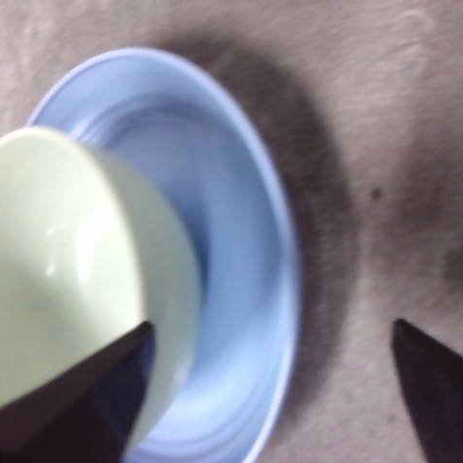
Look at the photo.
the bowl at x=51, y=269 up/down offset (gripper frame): 2.8 cm down
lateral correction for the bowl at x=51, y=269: Left
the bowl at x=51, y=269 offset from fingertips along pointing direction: 9.8 cm
